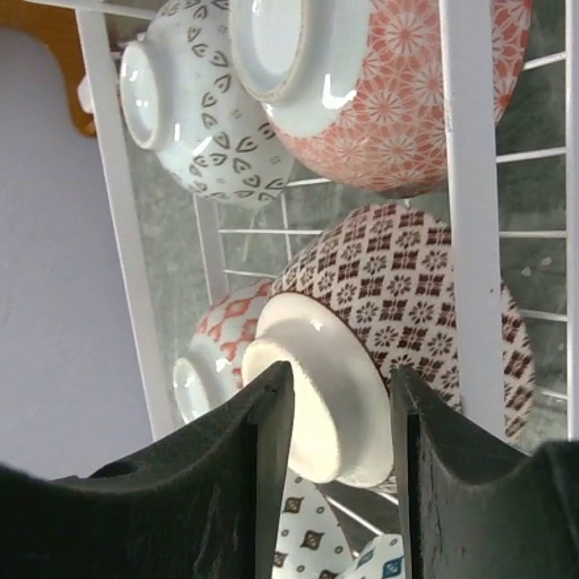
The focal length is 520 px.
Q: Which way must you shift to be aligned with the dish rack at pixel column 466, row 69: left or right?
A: right
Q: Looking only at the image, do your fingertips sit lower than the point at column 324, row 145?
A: Yes.
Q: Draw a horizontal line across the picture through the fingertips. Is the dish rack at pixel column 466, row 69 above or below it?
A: Above.
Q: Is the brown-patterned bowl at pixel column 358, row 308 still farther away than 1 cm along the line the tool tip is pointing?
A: Yes.
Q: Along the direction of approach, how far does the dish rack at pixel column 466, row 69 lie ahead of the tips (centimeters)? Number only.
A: 2.2
